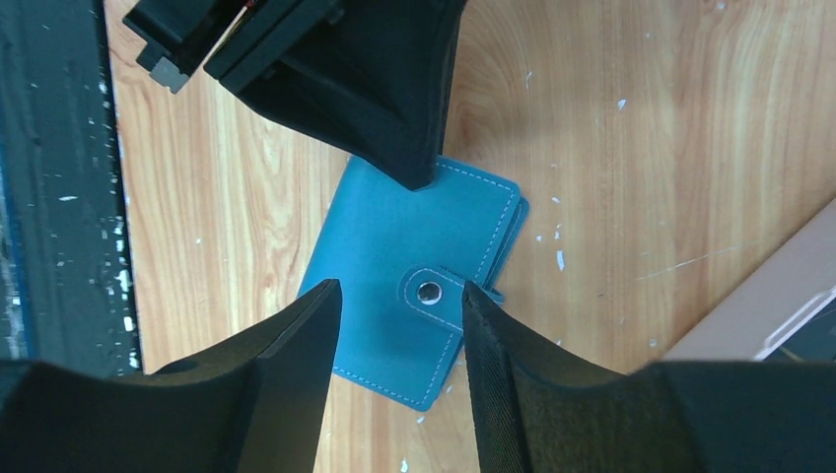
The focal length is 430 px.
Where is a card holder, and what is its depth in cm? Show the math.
Pixel: (407, 241)
Edges: (366, 386), (450, 160)
Size in the image = sqrt((450 - 366)^2 + (386 - 160)^2) = 241 px
Actual size ≈ 10.2 cm
Depth = focal length * actual size / size in the image = 430 * 10.2 / 241 = 18.2 cm
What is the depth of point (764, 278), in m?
0.162
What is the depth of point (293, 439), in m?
0.093
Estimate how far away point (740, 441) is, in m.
0.030
